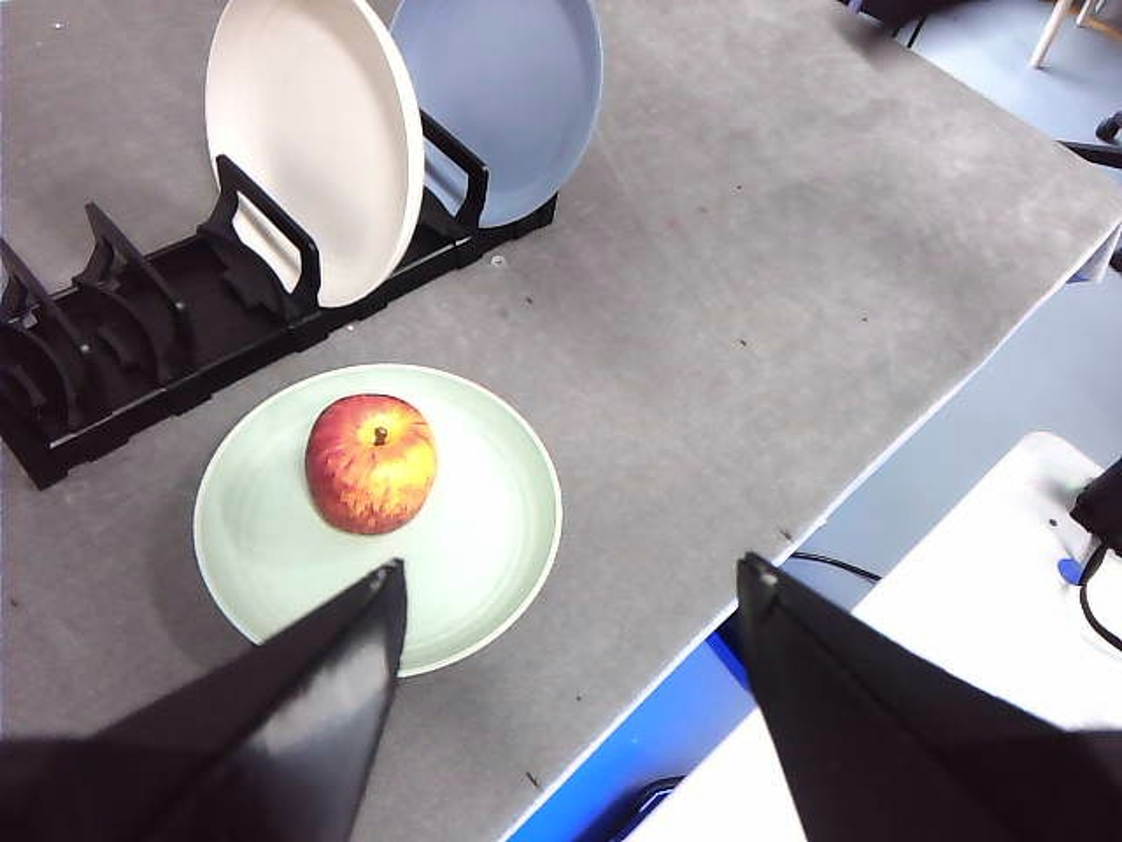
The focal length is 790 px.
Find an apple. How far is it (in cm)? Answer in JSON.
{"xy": [372, 448], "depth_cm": 42.4}
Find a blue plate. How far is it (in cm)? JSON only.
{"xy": [509, 71], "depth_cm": 58.1}
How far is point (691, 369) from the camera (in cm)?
57.8
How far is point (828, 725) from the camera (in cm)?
9.8
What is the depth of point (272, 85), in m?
0.519
